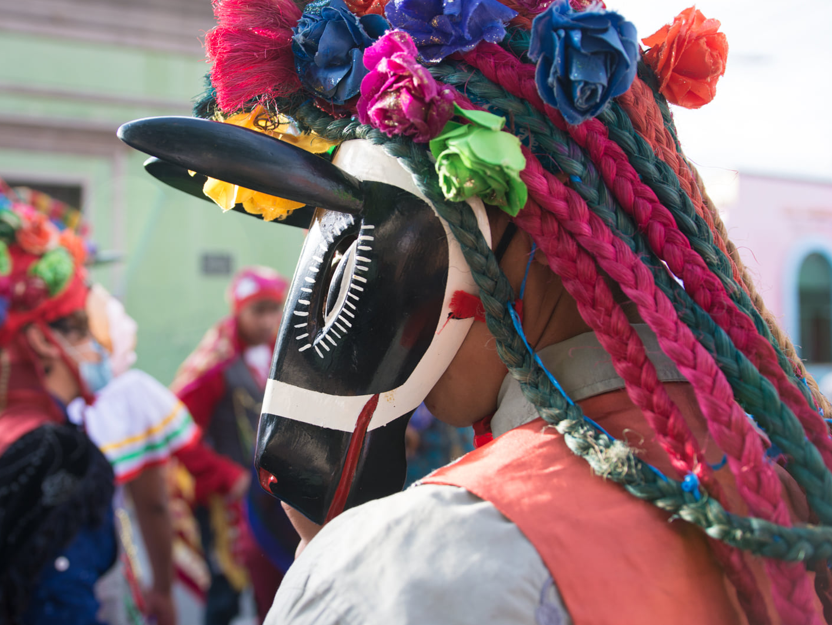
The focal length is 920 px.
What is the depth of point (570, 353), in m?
0.796
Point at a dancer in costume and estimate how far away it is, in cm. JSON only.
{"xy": [127, 447], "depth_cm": 189.0}
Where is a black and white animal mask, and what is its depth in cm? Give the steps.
Location: (335, 306)
Endpoints: (288, 143), (389, 493)
Size in the image = √((389 - 288)² + (493 - 143)²) = 364 px
Real size ≈ 31.3 cm
Distance from the camera = focal length × real size / size in the image = 920 × 31.3 / 364 = 79.1 cm
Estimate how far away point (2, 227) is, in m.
1.787
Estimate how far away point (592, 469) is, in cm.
73.1
